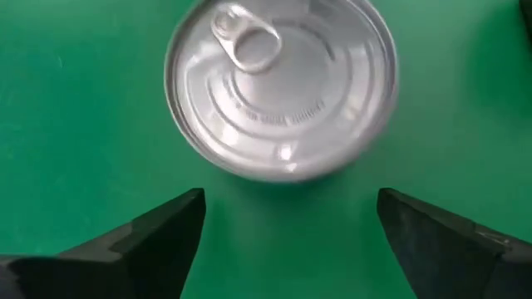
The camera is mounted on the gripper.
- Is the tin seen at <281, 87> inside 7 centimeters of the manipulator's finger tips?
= yes
